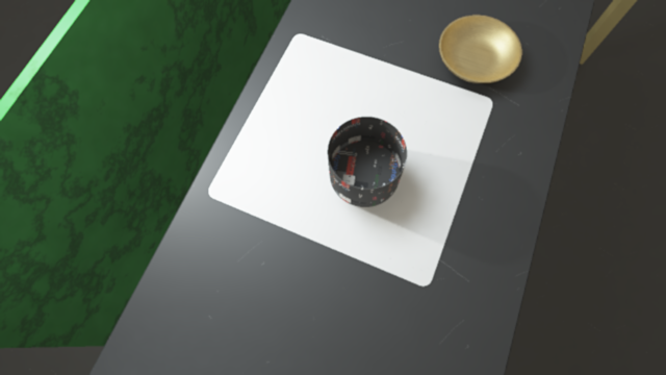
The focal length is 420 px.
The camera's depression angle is 70 deg.
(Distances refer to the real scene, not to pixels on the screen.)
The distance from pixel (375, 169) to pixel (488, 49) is 33.2 centimeters.
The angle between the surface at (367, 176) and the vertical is 90 deg.
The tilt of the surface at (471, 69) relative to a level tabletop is 1 deg.
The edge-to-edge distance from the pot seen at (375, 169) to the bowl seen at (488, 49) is 18.1 centimeters.
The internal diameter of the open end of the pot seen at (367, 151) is 12.0 centimeters.
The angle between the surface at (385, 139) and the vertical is 0 deg.
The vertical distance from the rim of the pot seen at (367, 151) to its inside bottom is 8.6 centimeters.
